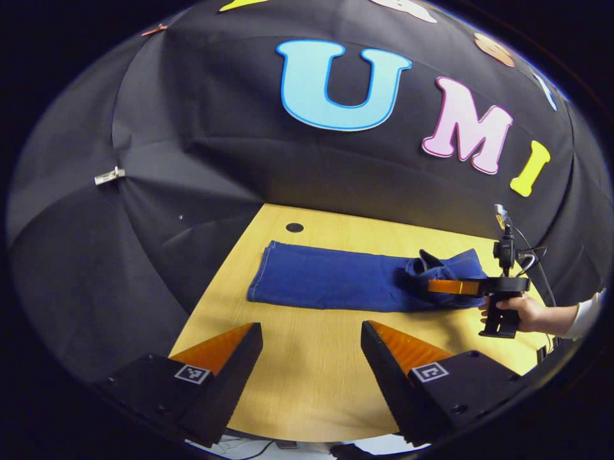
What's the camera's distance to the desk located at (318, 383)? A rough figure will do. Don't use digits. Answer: two hundred thirty-six millimetres
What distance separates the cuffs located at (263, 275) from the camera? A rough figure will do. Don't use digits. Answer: four hundred forty-one millimetres
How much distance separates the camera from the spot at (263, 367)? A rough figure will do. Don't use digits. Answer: two hundred fifty-six millimetres
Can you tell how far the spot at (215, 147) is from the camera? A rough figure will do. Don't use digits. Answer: five hundred twenty-seven millimetres
